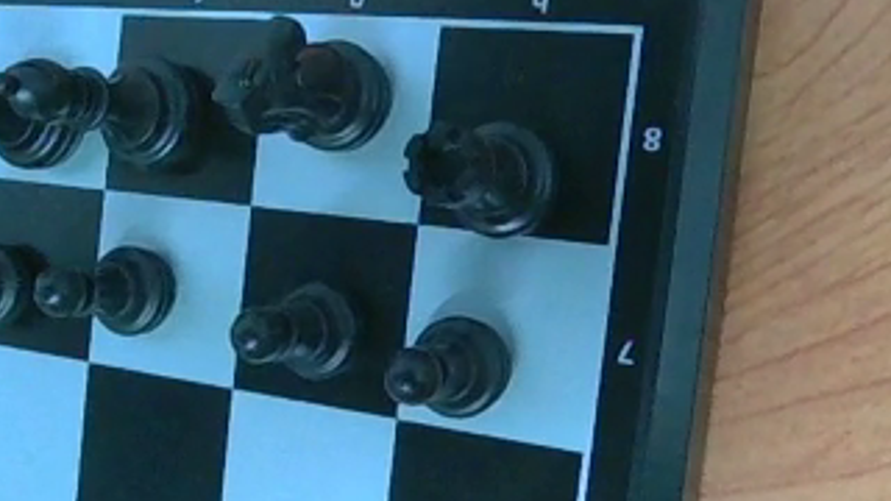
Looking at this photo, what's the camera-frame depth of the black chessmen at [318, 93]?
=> 164 mm
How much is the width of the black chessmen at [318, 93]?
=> 15 mm
